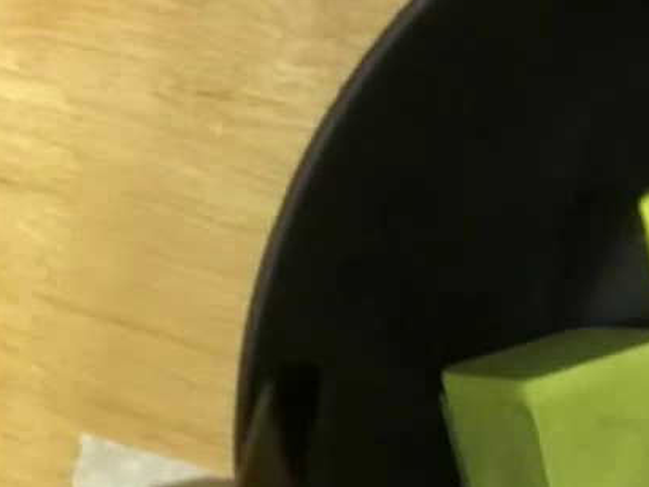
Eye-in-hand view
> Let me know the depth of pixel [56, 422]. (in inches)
About 9.5 inches
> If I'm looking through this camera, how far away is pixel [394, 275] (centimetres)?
About 17.9 centimetres
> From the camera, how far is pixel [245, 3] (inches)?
About 8.7 inches
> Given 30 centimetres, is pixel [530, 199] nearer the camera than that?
Yes
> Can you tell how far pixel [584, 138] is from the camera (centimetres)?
About 18.9 centimetres
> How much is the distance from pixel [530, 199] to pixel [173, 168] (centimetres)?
About 7.3 centimetres
